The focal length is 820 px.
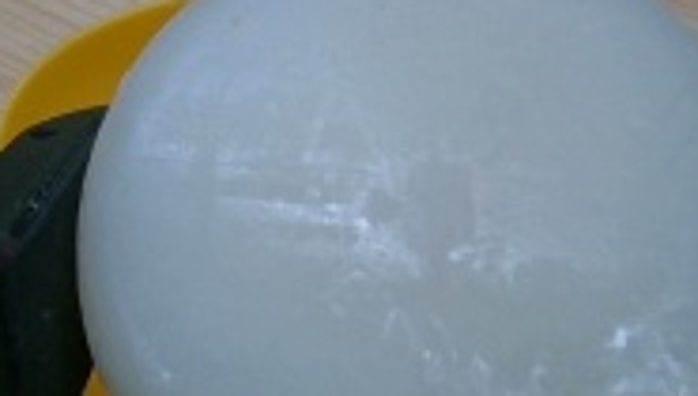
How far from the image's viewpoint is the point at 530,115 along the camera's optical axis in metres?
0.07

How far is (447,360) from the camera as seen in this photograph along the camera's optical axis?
0.07m

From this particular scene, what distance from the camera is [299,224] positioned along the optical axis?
6.8 cm

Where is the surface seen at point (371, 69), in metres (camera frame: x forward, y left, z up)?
(0.072, -0.002, 0.011)

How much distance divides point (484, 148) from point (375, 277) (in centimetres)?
1.4

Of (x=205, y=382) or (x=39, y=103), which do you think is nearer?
(x=205, y=382)

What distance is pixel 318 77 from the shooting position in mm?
72

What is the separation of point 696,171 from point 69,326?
60 millimetres

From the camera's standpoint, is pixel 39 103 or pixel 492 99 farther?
pixel 39 103

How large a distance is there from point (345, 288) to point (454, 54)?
23 mm

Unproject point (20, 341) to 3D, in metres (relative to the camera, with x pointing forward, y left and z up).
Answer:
(0.071, 0.028, -0.012)

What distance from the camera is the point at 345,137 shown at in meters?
0.07

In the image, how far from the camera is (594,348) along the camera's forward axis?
0.216ft

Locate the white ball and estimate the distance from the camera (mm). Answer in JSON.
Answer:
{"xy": [428, 247], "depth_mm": 67}

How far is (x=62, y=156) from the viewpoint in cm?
8.3

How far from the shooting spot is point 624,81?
0.241 feet
